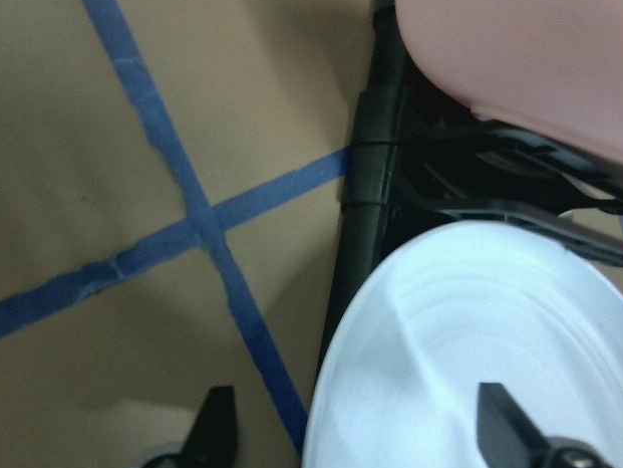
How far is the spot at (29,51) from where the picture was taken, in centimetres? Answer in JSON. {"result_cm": 13.7}
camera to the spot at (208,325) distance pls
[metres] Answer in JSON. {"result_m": 0.162}
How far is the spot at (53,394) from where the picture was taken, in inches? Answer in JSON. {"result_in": 5.5}
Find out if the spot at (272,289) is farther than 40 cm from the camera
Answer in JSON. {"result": false}
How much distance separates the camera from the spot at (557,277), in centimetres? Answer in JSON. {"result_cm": 20.3}
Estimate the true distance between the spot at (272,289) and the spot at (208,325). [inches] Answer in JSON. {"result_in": 1.0}
